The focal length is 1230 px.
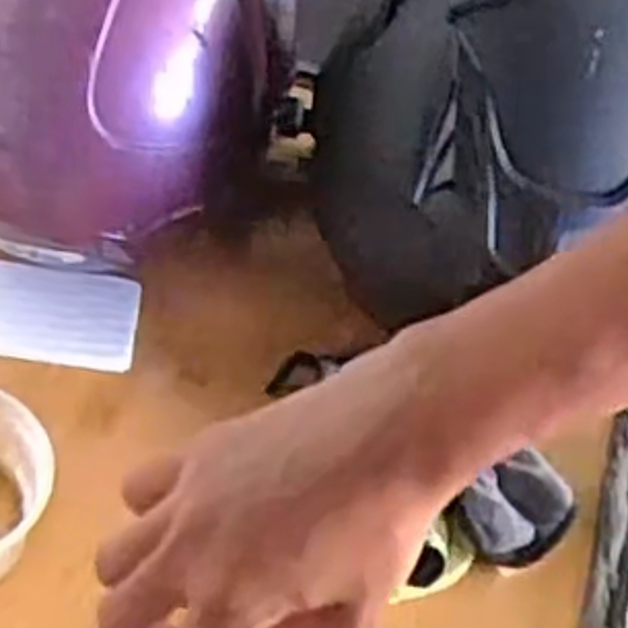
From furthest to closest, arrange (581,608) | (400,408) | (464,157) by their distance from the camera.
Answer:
(581,608), (464,157), (400,408)

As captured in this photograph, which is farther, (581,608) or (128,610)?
(581,608)

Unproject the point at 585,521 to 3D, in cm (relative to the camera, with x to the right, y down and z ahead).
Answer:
(15.1, 11.5, 73.0)

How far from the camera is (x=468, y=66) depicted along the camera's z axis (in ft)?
2.095

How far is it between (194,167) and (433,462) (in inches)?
12.36

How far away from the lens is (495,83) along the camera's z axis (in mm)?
641

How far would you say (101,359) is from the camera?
777 mm

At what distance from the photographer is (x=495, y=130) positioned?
0.637m

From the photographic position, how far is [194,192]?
0.703 meters

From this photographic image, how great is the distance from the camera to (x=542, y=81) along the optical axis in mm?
643

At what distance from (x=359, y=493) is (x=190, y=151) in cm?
31.1

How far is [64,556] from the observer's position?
2.221 ft

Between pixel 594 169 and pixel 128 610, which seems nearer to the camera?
pixel 128 610

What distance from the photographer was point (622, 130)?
2.100ft

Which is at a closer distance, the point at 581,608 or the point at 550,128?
the point at 550,128

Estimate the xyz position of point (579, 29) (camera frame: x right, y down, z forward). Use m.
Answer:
(0.139, -0.149, 0.648)

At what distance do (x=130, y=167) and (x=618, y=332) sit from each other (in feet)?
1.108

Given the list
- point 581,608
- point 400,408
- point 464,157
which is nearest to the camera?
point 400,408

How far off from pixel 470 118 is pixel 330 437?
0.257 m

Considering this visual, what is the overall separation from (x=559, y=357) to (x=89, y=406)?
393 millimetres

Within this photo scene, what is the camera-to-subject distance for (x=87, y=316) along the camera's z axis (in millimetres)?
799

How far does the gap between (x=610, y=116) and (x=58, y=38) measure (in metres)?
0.293

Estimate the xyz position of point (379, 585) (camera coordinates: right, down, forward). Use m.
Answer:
(0.022, 0.093, 0.447)
